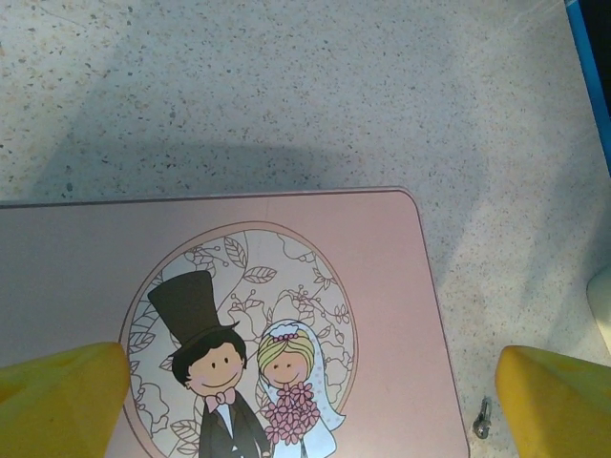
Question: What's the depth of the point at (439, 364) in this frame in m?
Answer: 0.225

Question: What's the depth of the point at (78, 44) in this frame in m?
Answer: 0.248

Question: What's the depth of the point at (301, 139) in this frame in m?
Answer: 0.316

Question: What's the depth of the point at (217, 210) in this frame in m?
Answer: 0.180

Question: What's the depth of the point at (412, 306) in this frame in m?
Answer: 0.225

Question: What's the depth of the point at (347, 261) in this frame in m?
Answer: 0.210

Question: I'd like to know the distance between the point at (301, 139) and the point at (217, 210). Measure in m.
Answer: 0.156

